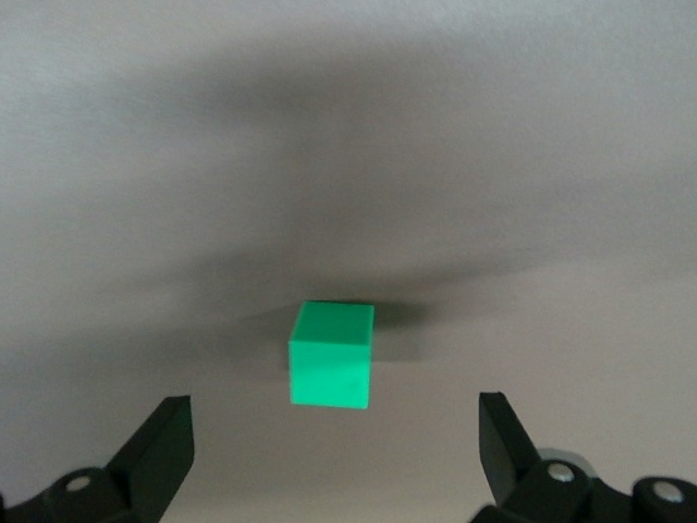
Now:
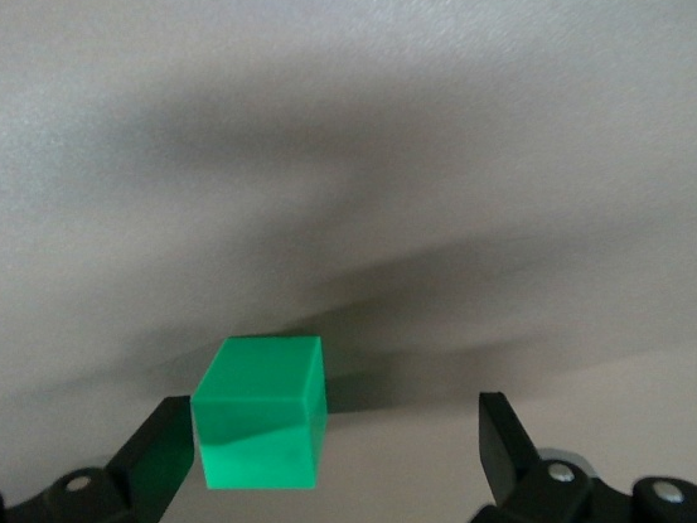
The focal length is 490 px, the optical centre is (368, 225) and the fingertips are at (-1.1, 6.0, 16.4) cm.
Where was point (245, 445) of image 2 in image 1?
[320, 375]
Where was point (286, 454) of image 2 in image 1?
[349, 383]
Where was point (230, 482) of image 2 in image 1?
[307, 399]
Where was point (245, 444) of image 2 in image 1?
[320, 374]
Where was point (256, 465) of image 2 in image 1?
[327, 389]
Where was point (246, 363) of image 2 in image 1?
[324, 319]
